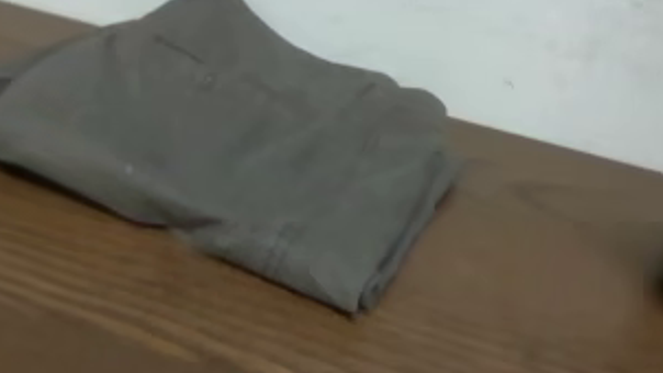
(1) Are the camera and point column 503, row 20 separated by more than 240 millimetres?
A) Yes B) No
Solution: A
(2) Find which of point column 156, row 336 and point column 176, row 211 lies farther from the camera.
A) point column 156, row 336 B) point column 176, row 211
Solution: B
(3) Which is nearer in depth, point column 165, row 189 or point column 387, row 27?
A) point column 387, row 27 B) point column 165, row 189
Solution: B
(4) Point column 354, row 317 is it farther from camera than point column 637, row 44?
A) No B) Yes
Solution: A
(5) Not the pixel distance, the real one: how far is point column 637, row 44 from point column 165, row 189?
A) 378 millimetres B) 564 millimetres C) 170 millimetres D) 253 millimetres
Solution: A
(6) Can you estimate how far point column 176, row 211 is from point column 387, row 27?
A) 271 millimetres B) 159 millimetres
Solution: A
